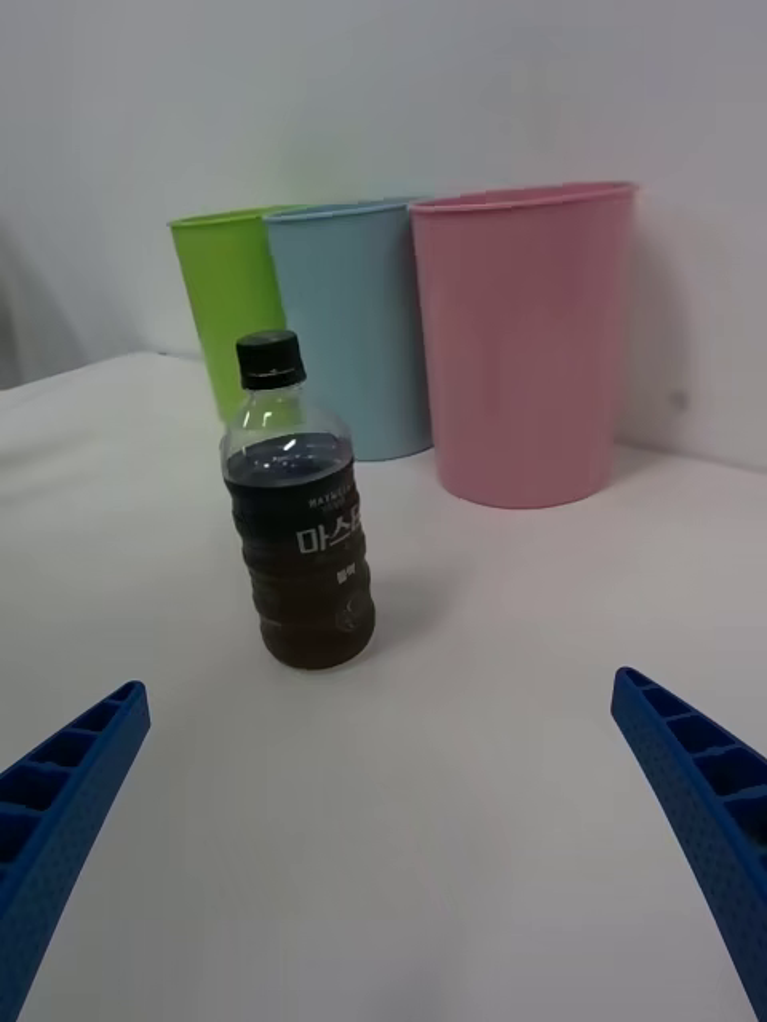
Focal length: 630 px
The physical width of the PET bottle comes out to 6.5 centimetres.
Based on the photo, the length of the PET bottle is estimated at 18.3 centimetres.
